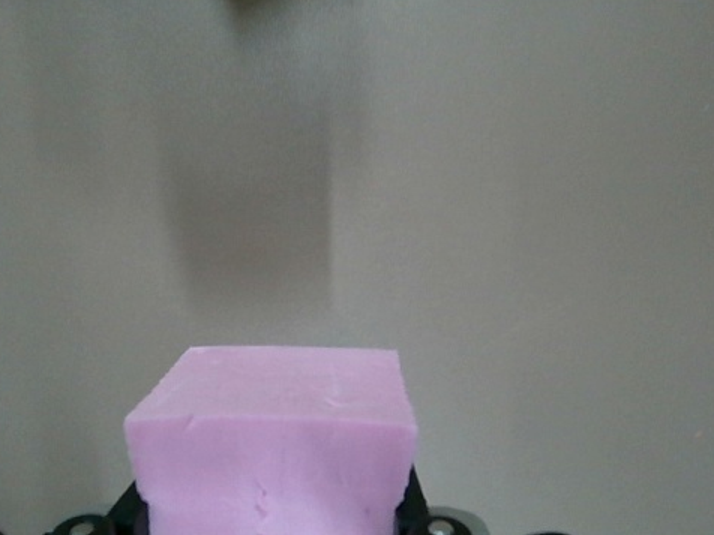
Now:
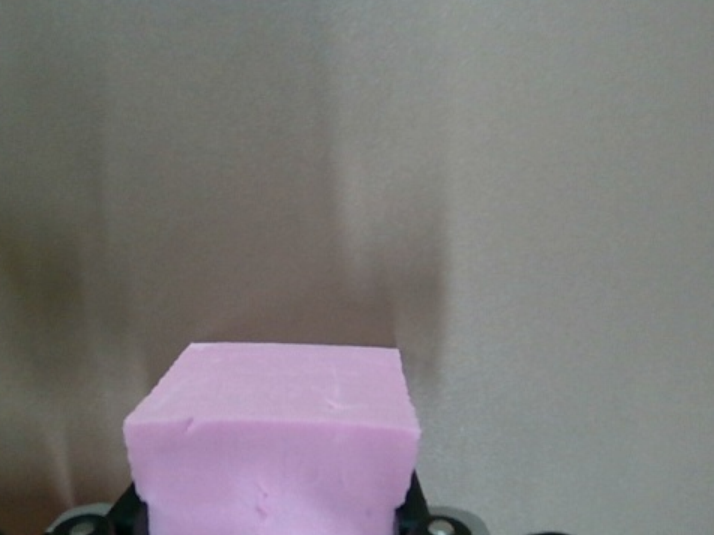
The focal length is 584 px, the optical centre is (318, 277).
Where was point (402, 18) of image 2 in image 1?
[74, 464]
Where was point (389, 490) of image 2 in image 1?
moved
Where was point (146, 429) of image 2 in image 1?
moved
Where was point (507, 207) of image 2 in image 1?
out of view
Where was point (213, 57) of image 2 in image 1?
out of view
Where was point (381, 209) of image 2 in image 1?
out of view
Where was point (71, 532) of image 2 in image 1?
on the gripper
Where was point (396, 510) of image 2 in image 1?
on the gripper
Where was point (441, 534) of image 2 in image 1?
on the gripper
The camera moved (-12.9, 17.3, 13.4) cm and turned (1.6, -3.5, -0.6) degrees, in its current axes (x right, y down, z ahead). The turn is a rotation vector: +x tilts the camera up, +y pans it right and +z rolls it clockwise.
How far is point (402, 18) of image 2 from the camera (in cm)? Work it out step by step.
In image 1: (74, 464)
Lens distortion: small
Corrected for the turn = (74, 464) rotated by (-1.6, 3.5, 0.6) degrees = (111, 475)
Parallax in y = 475 - 18 = 457 px
Pixels from centre = 475 - 277 = 198 px
Depth = (focal length * move down - pixels from centre * move ahead) / parallax = (584 * 17.3 - 198 * 13.4) / 457 = (10103.2 - 2653.2) / 457 = 7450 / 457 = 16.3 cm
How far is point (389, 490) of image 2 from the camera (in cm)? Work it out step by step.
In image 1: it moved, so can't triangulate
Depth ≈ 12.9 cm
